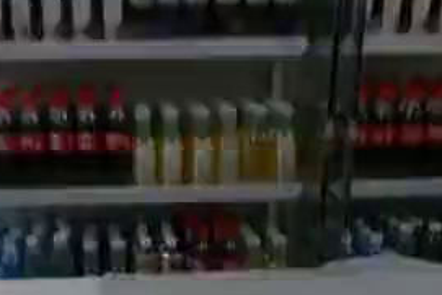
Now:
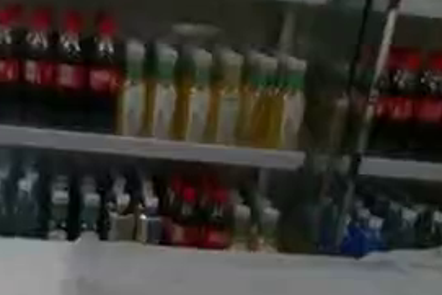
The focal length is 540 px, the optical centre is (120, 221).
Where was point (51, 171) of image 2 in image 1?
[81, 224]
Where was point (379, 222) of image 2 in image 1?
[379, 237]
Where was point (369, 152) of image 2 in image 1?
[356, 176]
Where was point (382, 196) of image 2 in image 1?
[382, 214]
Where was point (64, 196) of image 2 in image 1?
[94, 244]
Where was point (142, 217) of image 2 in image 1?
[164, 255]
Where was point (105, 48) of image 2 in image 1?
[116, 114]
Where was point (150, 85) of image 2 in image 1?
[158, 141]
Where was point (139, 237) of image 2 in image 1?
[162, 273]
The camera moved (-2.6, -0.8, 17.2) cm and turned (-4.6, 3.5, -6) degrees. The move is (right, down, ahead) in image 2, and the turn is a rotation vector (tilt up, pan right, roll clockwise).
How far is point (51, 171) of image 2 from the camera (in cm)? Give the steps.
Match in image 1: (81, 224)
Lens distortion: small
With the camera's turn undone = (81, 224) rotated by (4.6, -3.5, 6) degrees = (50, 175)
Parallax in y = 175 - 171 = 4 px, too small to triangulate
Estimated depth ≈ 138.8 cm
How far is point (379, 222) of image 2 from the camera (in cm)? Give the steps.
Match in image 1: (379, 237)
Lens distortion: small
With the camera's turn undone = (379, 237) rotated by (4.6, -3.5, 6) degrees = (339, 218)
Parallax in x = 339 - 379 = -40 px
Pixels from centre = 339 - 120 = 219 px
Depth = (focal length × move right - pixels from centre × move ahead) / parallax = (540 × (-2.6) - 219 × 17.2) / (-40) = (-1404 - 3766.8) / (-40) = -5170.8 / (-40) = 129.3 cm
